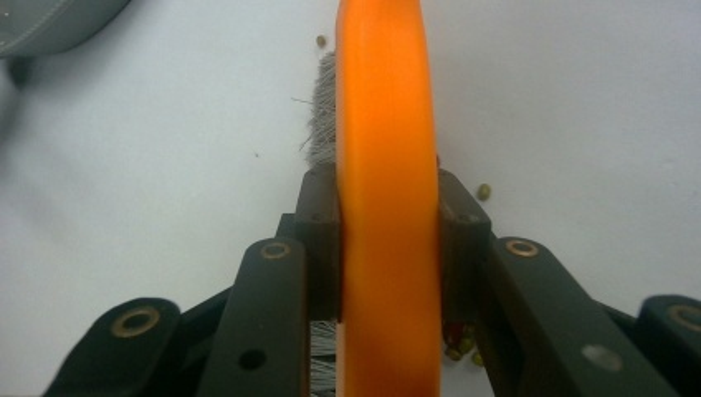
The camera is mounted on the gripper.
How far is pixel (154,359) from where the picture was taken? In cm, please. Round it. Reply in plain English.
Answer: The camera's distance to pixel (154,359) comes out to 5 cm.
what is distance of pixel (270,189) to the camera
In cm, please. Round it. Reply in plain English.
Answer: From where the picture was taken, pixel (270,189) is about 16 cm away.
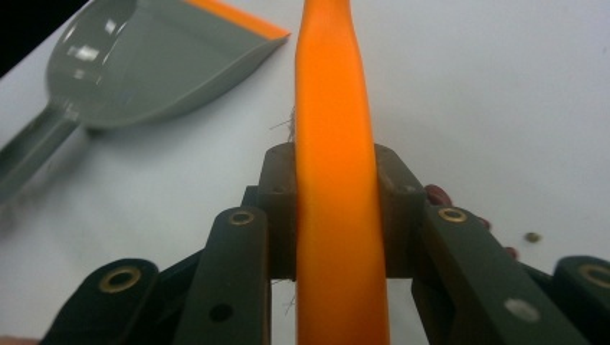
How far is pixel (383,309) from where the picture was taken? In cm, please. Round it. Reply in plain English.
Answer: The camera's distance to pixel (383,309) comes out to 7 cm.
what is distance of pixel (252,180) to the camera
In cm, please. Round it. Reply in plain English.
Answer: From where the picture was taken, pixel (252,180) is about 20 cm away.
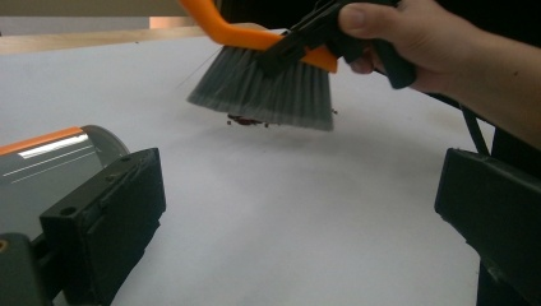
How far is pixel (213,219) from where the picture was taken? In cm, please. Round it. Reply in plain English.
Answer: The camera's distance to pixel (213,219) comes out to 21 cm.
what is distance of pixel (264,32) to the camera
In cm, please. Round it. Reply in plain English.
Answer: From where the picture was taken, pixel (264,32) is about 24 cm away.
